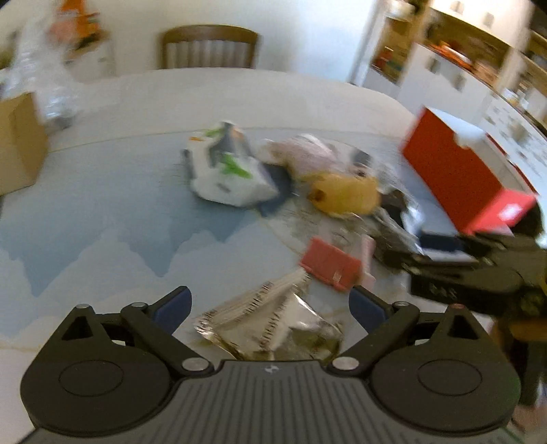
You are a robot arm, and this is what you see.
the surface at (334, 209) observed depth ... 26.4 cm
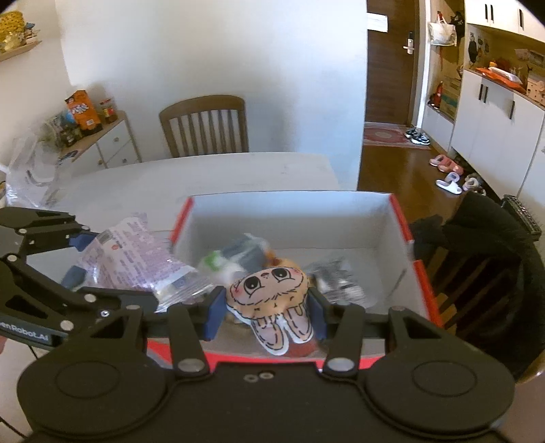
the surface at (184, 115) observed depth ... 116.7 cm
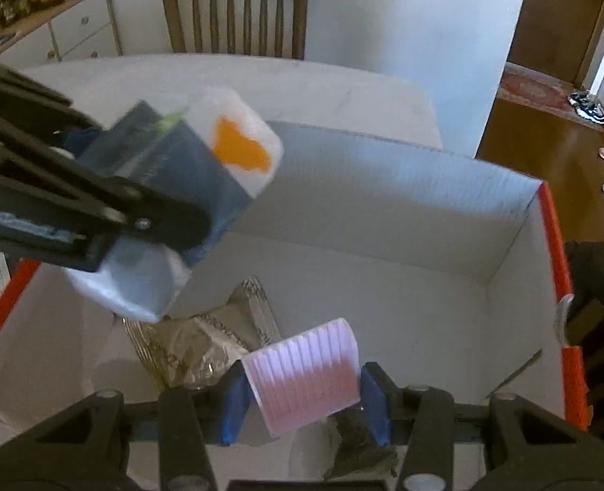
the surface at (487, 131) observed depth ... 179.7 cm
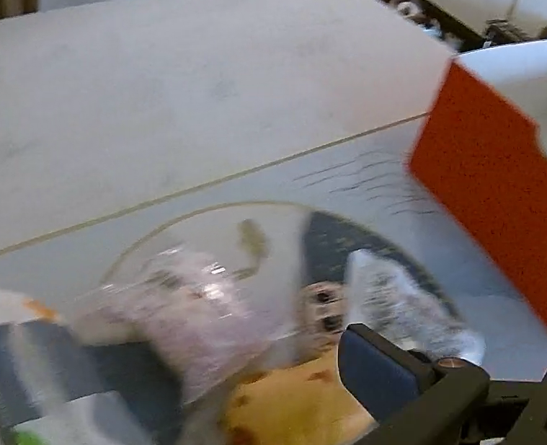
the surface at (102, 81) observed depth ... 44.6 cm
